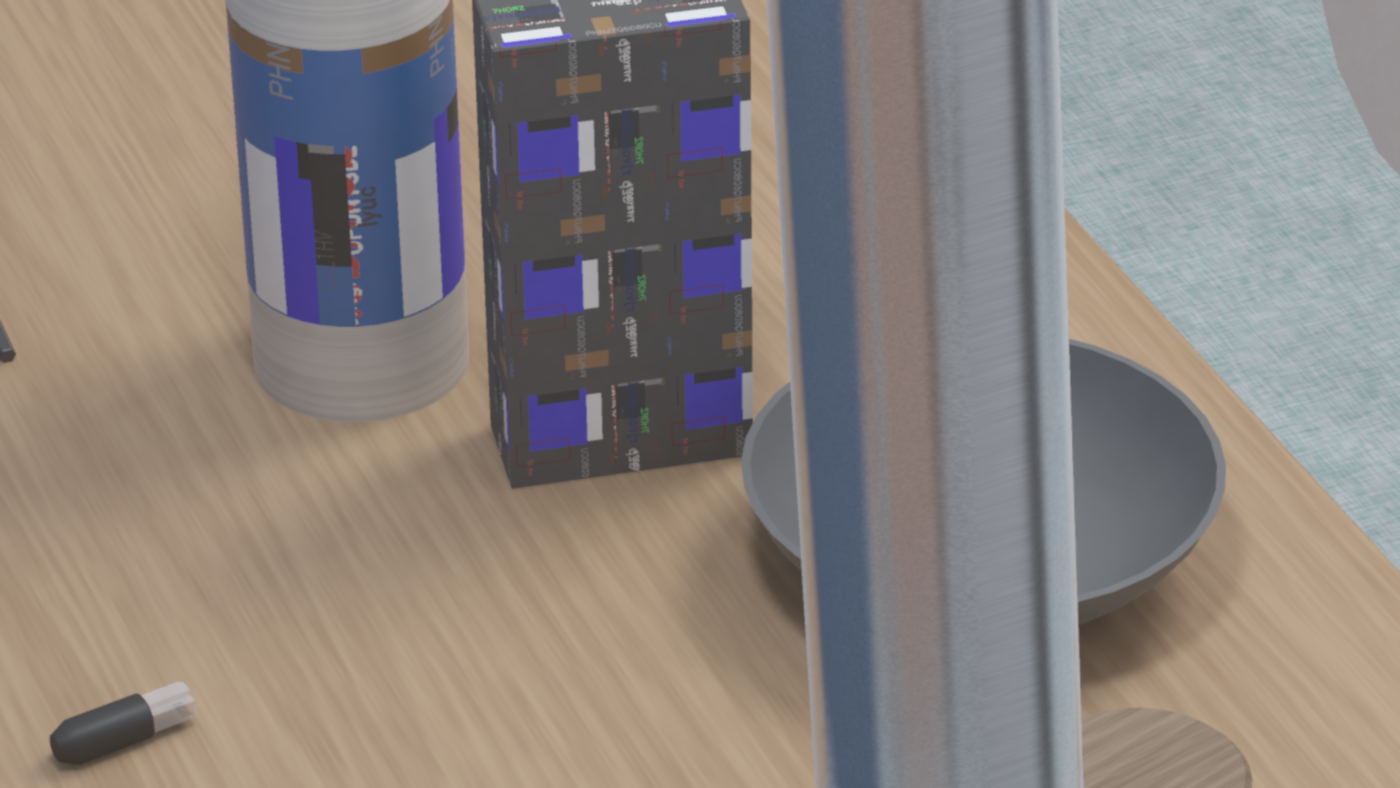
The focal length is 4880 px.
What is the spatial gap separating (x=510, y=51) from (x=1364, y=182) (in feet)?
6.425

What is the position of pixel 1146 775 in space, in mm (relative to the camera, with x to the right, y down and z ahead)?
(124, 106, 1357)

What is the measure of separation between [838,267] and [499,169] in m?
0.539

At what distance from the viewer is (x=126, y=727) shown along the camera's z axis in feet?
5.054

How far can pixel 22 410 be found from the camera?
67.02 inches

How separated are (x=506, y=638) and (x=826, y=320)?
0.542m

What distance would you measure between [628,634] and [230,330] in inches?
9.04

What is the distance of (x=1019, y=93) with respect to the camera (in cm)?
104.1

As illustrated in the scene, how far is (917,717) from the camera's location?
43.39 inches

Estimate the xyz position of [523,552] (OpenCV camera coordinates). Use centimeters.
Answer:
(-5.9, 5.3, 163.1)

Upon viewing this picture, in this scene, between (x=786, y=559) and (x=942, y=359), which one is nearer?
(x=942, y=359)

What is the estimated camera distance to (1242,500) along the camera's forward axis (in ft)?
5.416

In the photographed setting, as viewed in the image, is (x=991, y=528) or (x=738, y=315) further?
(x=738, y=315)

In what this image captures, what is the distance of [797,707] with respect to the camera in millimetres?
1562

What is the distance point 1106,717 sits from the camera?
1379 millimetres

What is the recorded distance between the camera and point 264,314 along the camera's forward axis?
5.535 ft
